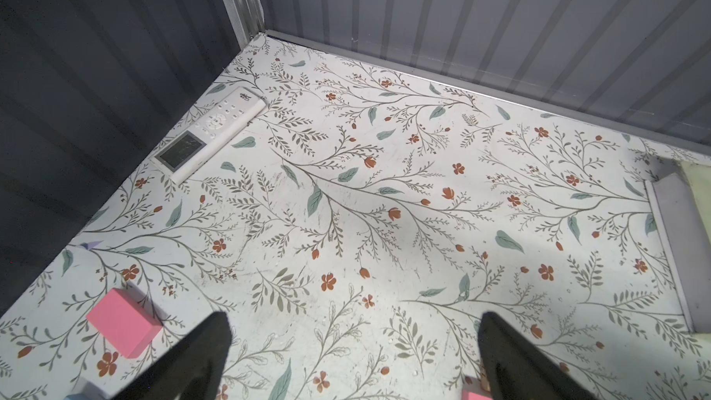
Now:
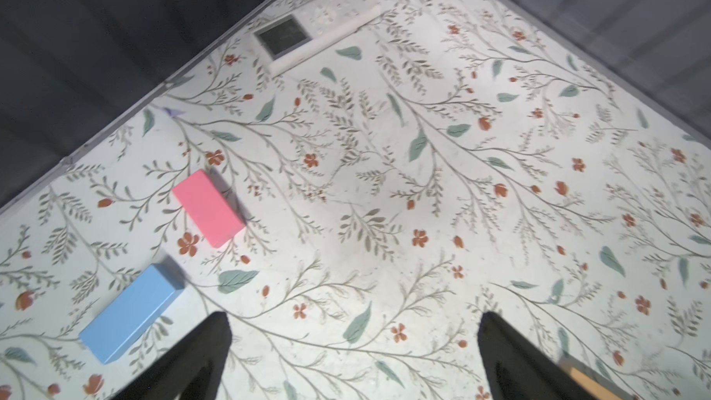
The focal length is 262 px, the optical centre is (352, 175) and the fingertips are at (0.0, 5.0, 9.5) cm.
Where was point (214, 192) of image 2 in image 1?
[128, 305]
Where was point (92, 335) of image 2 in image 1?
out of view
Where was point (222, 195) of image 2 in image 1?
[137, 305]
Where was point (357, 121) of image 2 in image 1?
[257, 197]
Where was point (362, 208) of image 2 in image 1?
[271, 272]
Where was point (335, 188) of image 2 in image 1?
[244, 262]
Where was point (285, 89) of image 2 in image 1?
[191, 191]
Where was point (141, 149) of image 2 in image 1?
[60, 288]
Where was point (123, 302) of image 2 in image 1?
out of view
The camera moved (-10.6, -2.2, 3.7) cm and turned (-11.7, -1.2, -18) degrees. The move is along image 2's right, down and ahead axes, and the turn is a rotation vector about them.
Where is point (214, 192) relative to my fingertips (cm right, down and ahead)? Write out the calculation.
Match in image 1: (128, 305)
Lens distortion: small
Corrected for the turn = (128, 305) rotated by (11.7, 1.2, 18) degrees = (129, 175)
Shift in x = 129 - 214 = -85 px
Pixels from centre = 129 - 352 = -223 px
Depth = (focal length · move right - pixels from centre · move ahead) / shift = (262 · (-10.6) - (-223) · 3.7) / (-85) = (-2777.2 - (-825.1)) / (-85) = -1952.1 / (-85) = 23.0 cm
Right of the camera = (x - centre x) · depth / focal length = (214 - 352) · 23.0 / 262 = -12.1 cm
Down from the camera = (y - centre y) · depth / focal length = (192 - 175) · 23.0 / 262 = 1.5 cm
Offset = (right, down, depth) - fingertips = (-12.1, 1.5, 23.0) - (0.0, 5.0, 9.5) = (-12.1, -3.5, 13.5) cm
Between the fingers? no
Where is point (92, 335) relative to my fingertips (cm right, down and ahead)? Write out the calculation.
Match in image 1: out of view, so can't triangulate
Depth ≈ 18.6 cm
Right of the camera ≈ -18.5 cm
Down from the camera ≈ 10.7 cm
Offset = (right, down, depth) - fingertips = (-18.5, 10.7, 18.6) - (0.0, 5.0, 9.5) = (-18.5, 5.7, 9.1) cm
Between the fingers? no
